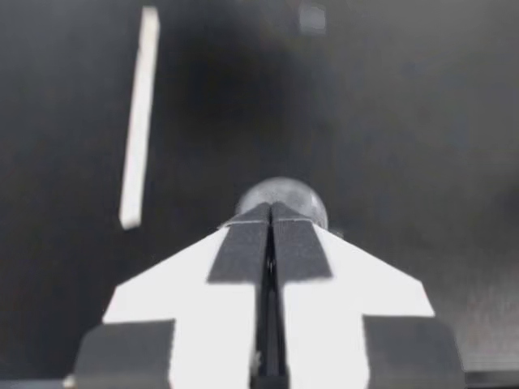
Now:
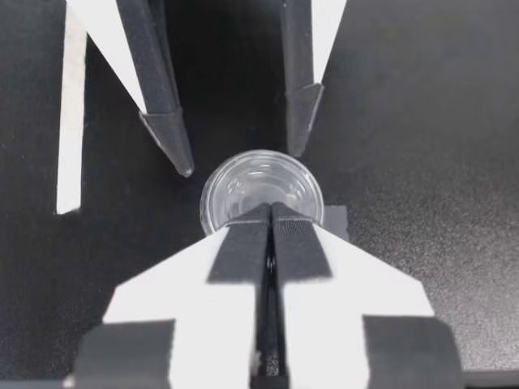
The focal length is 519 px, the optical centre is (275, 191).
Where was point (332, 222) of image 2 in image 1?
hidden
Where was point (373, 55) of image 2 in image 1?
[365, 124]
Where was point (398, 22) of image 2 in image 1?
[384, 100]
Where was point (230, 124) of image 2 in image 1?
[256, 168]
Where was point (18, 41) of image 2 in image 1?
[101, 99]
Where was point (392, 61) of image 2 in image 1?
[380, 129]
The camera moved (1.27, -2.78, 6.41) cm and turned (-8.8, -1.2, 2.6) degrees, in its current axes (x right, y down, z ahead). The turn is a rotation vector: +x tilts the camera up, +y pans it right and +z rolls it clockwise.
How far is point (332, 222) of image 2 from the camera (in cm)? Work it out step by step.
Match in image 1: hidden, so can't triangulate
Depth by eye ≈ 21.5 cm
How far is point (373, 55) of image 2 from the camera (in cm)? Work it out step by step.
Match in image 1: (365, 124)
Lens distortion: small
With the camera's turn undone = (365, 124) rotated by (8.8, 1.2, -2.6) degrees = (374, 36)
Disparity in y = 36 - 55 = -19 px
Pixels from centre = 36 - 191 = -155 px
Depth = (focal length * move down - pixels from centre * move ahead) / disparity = (519 * (-2.78) - (-155) * 6.41) / (-19) = (-1442.82 - (-993.55)) / (-19) = -449.27 / (-19) = 23.6 cm
